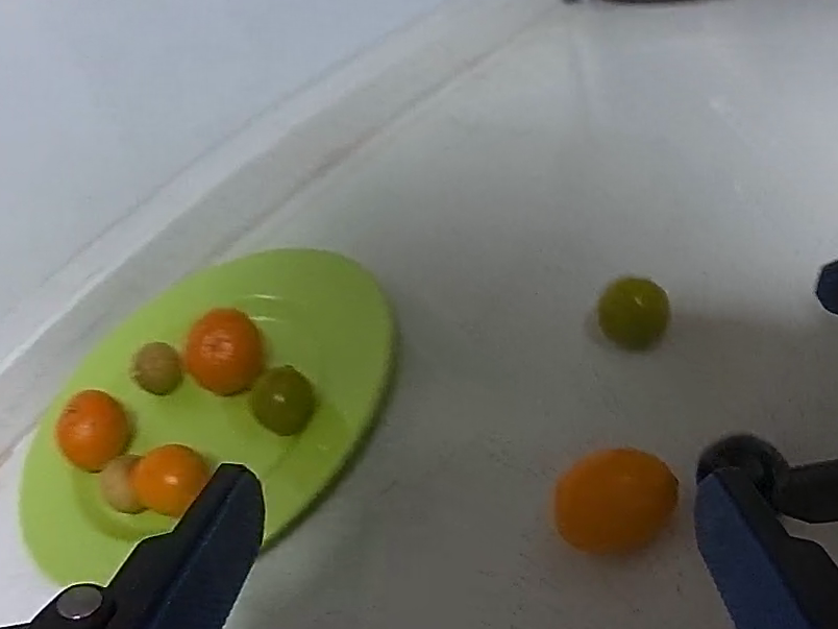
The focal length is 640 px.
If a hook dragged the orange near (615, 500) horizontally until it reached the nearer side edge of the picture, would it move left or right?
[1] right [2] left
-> 1
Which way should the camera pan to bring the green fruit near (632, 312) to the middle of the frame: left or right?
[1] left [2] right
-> 2
